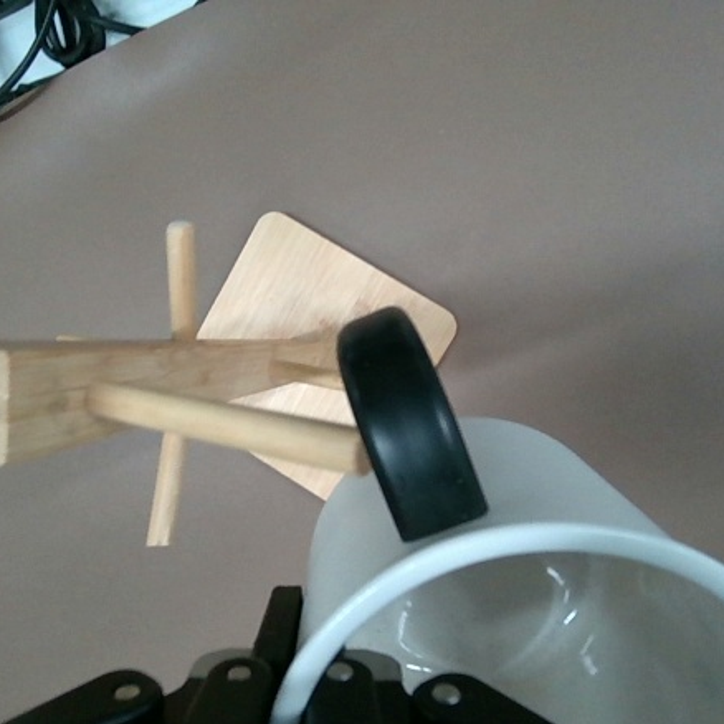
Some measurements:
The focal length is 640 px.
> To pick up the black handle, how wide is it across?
1.6 centimeters
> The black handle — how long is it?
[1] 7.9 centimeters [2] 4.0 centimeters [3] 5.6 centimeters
2
